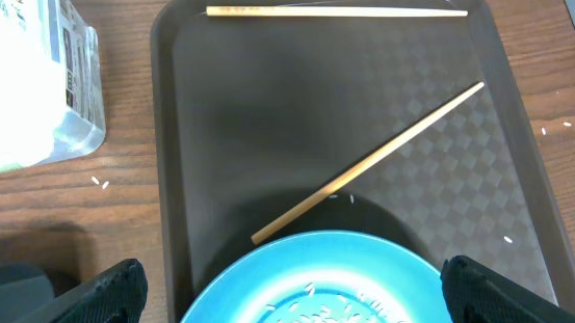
Q: gripper-frame offset to the large blue bowl at (327, 285)?
A: 0.023 metres to the right, 0.117 metres down, 0.106 metres forward
Q: Q: lateral offset of the shallow black rectangular tray at (287, 92) from the end effector's fingertips.
A: 0.007 metres to the left
Q: Estimate the camera's range to the shallow black rectangular tray at (287, 92).
A: 0.284 metres
